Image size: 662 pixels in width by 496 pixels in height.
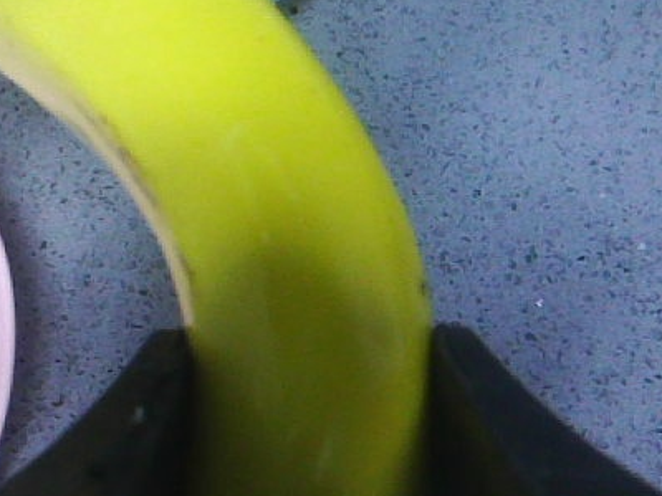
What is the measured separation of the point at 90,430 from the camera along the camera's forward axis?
87mm

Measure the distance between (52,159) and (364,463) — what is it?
0.711 ft

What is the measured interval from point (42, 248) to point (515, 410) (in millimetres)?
203

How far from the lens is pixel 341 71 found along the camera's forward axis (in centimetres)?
28.2

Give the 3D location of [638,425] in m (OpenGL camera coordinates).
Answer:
(0.091, -0.053, -0.252)

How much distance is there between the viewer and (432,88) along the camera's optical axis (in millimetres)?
281

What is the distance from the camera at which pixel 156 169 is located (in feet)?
0.314

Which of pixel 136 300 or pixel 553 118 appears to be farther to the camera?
pixel 553 118

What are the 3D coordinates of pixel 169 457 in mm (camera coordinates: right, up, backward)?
(-18, -23, -91)

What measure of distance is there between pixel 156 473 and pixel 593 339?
0.655 ft

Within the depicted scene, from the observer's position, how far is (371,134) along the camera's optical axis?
27.5 centimetres

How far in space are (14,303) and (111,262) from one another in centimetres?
3.2

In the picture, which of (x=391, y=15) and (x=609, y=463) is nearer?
(x=609, y=463)

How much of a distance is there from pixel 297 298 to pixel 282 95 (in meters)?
0.024

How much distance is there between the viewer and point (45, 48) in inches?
3.65

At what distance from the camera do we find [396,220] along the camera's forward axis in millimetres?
104

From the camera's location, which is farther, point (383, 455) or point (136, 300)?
point (136, 300)

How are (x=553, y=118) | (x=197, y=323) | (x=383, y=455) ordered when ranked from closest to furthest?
(x=383, y=455)
(x=197, y=323)
(x=553, y=118)

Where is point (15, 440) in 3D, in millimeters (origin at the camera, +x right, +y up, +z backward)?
(-92, -56, -242)

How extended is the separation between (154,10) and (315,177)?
2.7cm

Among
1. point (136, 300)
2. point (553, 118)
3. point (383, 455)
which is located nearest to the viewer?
point (383, 455)

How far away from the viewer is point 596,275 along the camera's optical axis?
26.5 cm

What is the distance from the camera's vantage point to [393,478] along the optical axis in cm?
7.6
